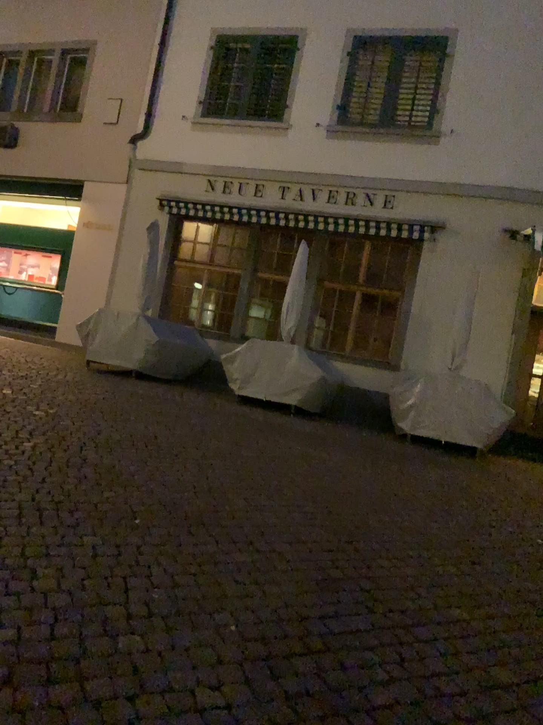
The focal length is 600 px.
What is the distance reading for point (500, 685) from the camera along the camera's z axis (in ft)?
7.75

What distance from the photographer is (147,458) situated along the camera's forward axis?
4516mm

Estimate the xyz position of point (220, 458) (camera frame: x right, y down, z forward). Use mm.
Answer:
(-409, 853, 4934)

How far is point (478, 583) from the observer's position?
3.31 meters

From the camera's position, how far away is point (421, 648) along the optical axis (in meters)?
2.52

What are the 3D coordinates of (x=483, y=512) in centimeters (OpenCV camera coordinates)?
(167, 124, 472)

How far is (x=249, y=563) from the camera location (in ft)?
10.0

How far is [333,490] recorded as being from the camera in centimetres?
464

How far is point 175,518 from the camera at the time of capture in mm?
3488

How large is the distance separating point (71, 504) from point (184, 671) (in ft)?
5.03

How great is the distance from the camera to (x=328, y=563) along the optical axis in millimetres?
3230

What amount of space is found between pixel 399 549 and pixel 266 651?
5.06 ft

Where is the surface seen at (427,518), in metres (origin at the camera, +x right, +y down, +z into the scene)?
(1.12, 1.17, 4.32)

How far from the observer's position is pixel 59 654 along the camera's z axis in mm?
2041

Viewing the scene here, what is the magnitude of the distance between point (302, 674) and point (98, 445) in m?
2.82

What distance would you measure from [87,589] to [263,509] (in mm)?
1583
